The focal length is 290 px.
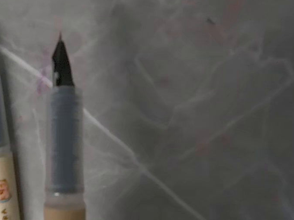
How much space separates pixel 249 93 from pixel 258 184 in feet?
0.085

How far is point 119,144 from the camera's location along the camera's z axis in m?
0.106

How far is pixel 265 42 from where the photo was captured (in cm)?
9.7

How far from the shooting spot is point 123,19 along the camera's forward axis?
103 mm

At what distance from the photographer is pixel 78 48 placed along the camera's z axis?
10.6 centimetres

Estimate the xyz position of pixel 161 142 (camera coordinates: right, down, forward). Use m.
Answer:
(0.004, 0.011, 0.103)

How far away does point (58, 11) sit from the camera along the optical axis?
0.106 m

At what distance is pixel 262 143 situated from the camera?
0.099 metres

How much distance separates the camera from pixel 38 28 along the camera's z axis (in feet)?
0.354

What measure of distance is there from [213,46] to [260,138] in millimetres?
29

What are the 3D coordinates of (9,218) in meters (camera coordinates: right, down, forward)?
(-0.054, 0.041, 0.105)

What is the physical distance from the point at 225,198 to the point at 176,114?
1.17 inches

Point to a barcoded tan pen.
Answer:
(62, 186)

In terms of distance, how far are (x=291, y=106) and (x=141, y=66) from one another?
0.043 meters

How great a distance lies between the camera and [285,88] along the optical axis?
9.7 cm
